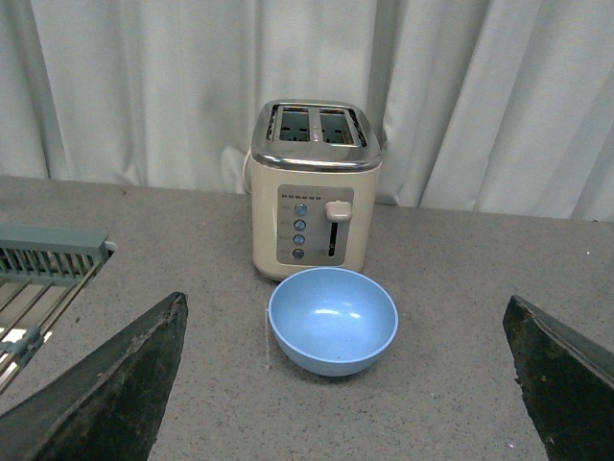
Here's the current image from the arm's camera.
Operator: I want to know how far the blue bowl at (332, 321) is from the camera. Don't use digits.
Robot: Four hundred fifty-four millimetres.
Operator: According to the camera on the gripper, do we move up or down to point at the blue bowl?
Robot: Down.
